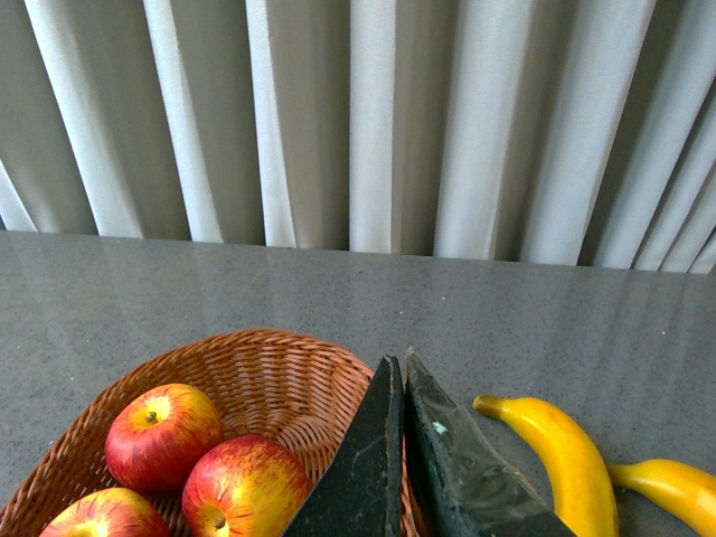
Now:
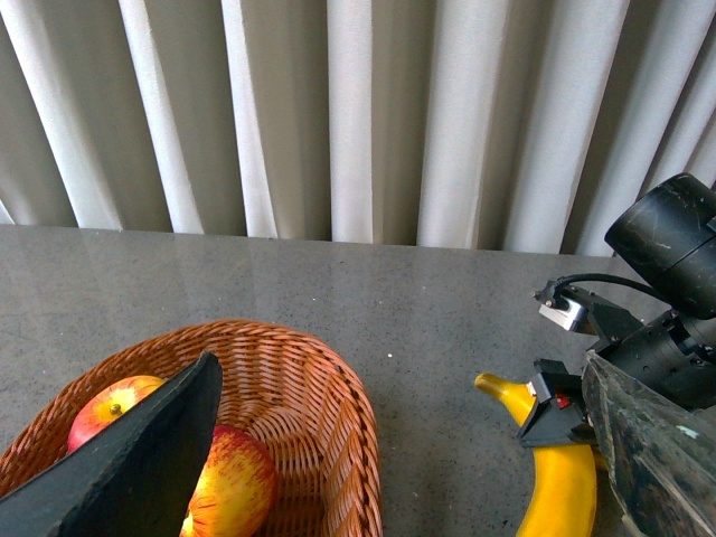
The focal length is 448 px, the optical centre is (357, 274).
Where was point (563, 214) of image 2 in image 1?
[581, 226]
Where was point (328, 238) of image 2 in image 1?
[346, 248]
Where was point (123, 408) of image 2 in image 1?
[159, 416]
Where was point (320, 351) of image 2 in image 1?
[349, 361]
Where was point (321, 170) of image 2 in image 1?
[340, 181]
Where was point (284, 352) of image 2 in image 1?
[312, 362]
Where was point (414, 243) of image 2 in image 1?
[431, 253]
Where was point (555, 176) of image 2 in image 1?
[574, 188]
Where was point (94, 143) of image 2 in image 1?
[118, 153]
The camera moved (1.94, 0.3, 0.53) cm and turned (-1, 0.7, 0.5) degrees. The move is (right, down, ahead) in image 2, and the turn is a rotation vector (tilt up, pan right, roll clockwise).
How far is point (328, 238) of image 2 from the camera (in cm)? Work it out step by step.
Match in image 1: (346, 248)
Lens distortion: small
With the camera's turn undone = (346, 248) rotated by (1, -0.7, -0.5) degrees = (340, 240)
Disparity in x = 340 − 328 = 12 px
Pixels from centre = 340 − 357 = -17 px
Depth = (focal length × move right − pixels from centre × move ahead) ÷ disparity = (448 × 1.94 − (-17) × 0.53) ÷ 12 = (869.12 − (-9.01)) ÷ 12 = 878.13 ÷ 12 = 73.2 cm
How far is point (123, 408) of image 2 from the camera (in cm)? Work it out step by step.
Match in image 1: (159, 416)
Lens distortion: small
With the camera's turn undone = (159, 416) rotated by (1, -0.7, -0.5) degrees = (155, 410)
Disparity in x = 155 − 123 = 32 px
Pixels from centre = 155 − 357 = -202 px
Depth = (focal length × move right − pixels from centre × move ahead) ÷ disparity = (448 × 1.94 − (-202) × 0.53) ÷ 32 = (869.12 − (-107.06)) ÷ 32 = 976.18 ÷ 32 = 30.5 cm
